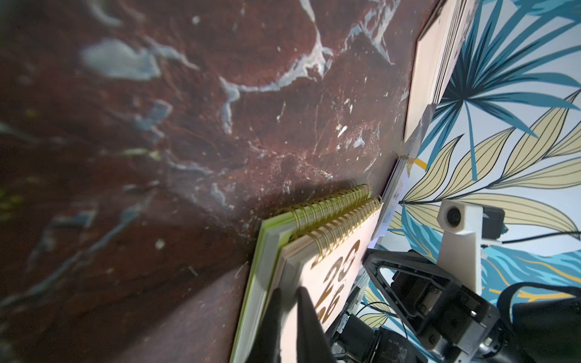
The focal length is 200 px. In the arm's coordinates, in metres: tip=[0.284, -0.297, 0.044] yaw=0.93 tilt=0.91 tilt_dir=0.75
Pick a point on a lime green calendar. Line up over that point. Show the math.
Lime green calendar: at (257, 282)
Spot straight below the gripper: (268, 277)
Gap right in the image ~ -0.004 m
Gap up in the image ~ -0.002 m
Image right, in the arm's axes = (cos(yaw), sin(yaw)) = (cos(0.93), sin(0.93)) = (0.598, 0.802)
Image up, in the arm's axes = (-sin(yaw), cos(yaw)) = (-0.802, 0.598)
Move = gap right * image right + gap up * image up = -0.004 * (0.598, 0.802) + (-0.002) * (-0.802, 0.598) = (-0.001, -0.004) m
Goal = tip + move = (0.284, -0.297) + (-0.001, -0.004) = (0.283, -0.301) m
Length of the move = sqrt((-0.001)**2 + (-0.004)**2) = 0.004 m
Already lined up (within 0.02 m)? 0.004 < 0.02, so yes
